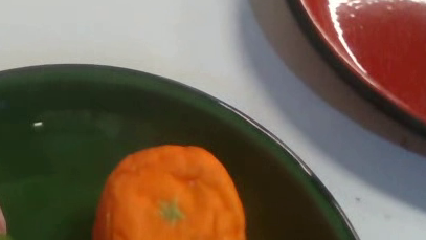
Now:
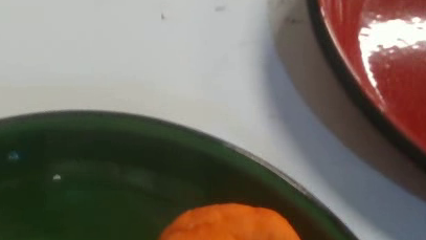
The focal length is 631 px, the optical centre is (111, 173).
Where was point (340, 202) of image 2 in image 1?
[305, 142]
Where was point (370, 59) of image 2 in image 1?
[337, 10]
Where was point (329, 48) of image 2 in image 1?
[292, 0]
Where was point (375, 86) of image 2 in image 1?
[340, 34]
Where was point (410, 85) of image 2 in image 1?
[374, 33]
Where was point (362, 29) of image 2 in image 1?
out of view
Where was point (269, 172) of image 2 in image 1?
[235, 114]
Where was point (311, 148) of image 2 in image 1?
[279, 94]
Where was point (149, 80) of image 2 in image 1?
[130, 35]
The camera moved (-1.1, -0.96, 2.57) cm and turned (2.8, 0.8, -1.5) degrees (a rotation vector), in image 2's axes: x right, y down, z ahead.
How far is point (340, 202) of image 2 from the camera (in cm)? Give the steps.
In image 1: (305, 142)
Lens distortion: small
Corrected for the turn = (305, 142) rotated by (-2.8, -0.8, 1.5) degrees = (296, 178)
Disparity in x = 296 - 340 = -44 px
Pixels from centre = 296 - 111 = 185 px
Depth = (focal length * move right - pixels from centre * move ahead) / disparity = (631 * (-1.1) - 185 * 2.57) / (-44) = (-694.1 - 475.45) / (-44) = -1169.55 / (-44) = 26.6 cm
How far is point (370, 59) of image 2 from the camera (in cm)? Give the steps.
In image 1: (337, 10)
Lens distortion: small
Corrected for the turn = (337, 10) rotated by (-2.8, -0.8, 1.5) degrees = (328, 49)
Disparity in x = 328 - 370 = -42 px
Pixels from centre = 328 - 111 = 217 px
Depth = (focal length * move right - pixels from centre * move ahead) / disparity = (631 * (-1.1) - 217 * 2.57) / (-42) = (-694.1 - 557.69) / (-42) = -1251.79 / (-42) = 29.8 cm
